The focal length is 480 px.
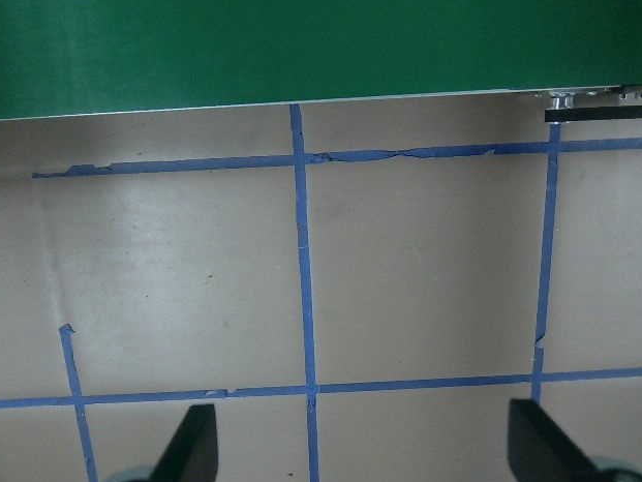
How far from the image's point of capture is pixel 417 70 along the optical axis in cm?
35.8

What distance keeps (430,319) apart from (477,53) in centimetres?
25.5

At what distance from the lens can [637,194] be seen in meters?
0.455

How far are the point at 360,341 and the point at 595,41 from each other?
1.092 ft

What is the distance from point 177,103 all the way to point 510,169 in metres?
0.302

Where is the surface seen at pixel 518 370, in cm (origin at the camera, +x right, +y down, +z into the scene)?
(20.7, 13.6, 50.1)

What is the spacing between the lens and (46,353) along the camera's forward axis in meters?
0.493

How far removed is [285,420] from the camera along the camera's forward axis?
0.513 metres

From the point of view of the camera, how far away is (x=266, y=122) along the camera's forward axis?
437mm

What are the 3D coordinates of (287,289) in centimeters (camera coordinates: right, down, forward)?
(-3.3, 4.8, 47.7)

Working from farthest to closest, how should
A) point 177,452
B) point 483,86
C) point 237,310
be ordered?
1. point 237,310
2. point 483,86
3. point 177,452

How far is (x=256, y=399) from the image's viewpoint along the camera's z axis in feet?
1.664

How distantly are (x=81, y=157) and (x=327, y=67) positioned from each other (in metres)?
0.248

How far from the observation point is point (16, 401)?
50.6 cm

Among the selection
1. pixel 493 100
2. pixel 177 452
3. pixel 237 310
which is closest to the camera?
pixel 177 452

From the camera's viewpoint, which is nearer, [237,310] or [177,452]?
[177,452]

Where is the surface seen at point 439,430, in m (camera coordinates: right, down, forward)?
(0.129, 0.206, 0.518)

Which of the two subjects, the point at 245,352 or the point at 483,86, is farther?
the point at 245,352

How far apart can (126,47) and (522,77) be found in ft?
0.977

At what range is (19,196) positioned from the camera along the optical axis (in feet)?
1.482

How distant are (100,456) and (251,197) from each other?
0.335 m

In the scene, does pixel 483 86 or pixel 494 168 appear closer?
pixel 483 86

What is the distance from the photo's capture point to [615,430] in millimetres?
520
